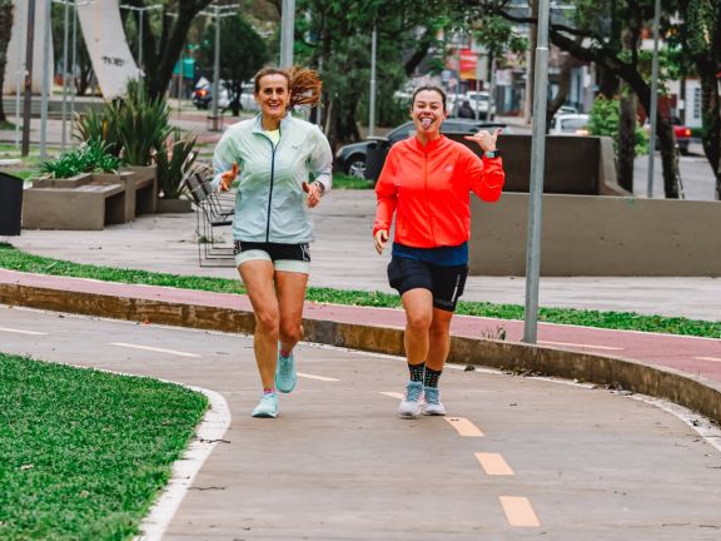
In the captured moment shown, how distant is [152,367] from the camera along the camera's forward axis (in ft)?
43.4

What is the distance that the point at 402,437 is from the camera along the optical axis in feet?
31.7

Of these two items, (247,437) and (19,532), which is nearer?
(19,532)

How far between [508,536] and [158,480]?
1.61 meters

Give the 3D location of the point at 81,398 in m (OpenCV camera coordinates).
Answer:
(-1.50, 0.69, 10.48)

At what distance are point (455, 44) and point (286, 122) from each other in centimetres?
6577

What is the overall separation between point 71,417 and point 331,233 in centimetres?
2049

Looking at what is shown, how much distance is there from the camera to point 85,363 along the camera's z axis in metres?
13.2

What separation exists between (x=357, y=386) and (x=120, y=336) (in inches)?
150

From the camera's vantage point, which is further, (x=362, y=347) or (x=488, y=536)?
(x=362, y=347)

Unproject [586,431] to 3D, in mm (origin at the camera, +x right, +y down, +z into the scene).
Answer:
(1174, 836, 10111)

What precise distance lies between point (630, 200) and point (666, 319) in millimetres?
5650

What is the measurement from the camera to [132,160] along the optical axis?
32526 millimetres

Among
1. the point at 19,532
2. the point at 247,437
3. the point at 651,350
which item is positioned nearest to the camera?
the point at 19,532

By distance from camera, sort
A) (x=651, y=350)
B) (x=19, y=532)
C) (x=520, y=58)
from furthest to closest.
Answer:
(x=520, y=58) > (x=651, y=350) > (x=19, y=532)

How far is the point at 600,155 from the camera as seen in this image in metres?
29.4

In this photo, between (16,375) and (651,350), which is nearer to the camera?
(16,375)

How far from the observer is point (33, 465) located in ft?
26.4

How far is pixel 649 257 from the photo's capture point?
72.9 ft

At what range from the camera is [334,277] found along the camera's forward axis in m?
21.3

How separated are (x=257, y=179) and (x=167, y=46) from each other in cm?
5081

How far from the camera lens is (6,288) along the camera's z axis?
18.4 metres

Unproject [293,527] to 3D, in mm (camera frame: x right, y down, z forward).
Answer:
(-243, 932, 7050)
